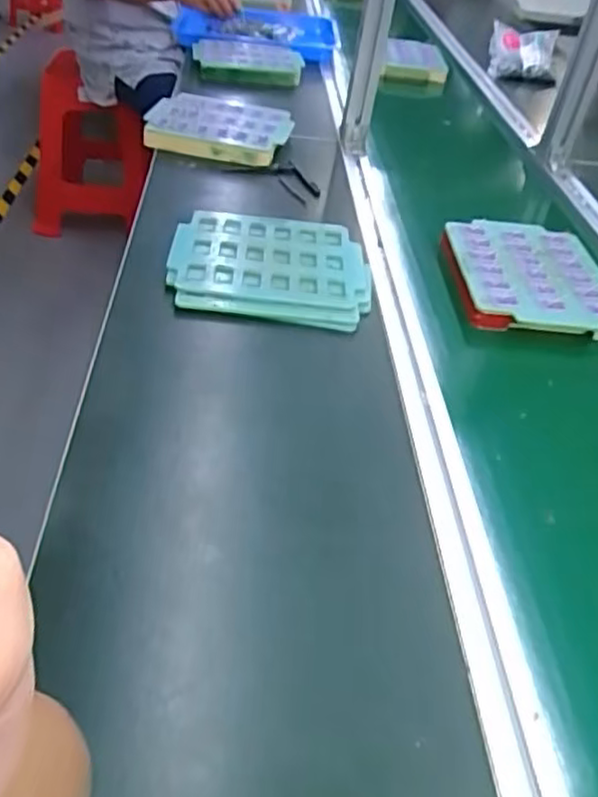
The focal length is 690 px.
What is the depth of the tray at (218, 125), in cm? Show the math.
Endpoints: (145, 117), (287, 141)
True size: about 23.3 cm
Size in pixels = sqrt((287 - 145)^2 + (141 - 117)^2) = 144 px
Distance = focal length * true size / size in pixels = 690 * 23.3 / 144 = 111.6 cm
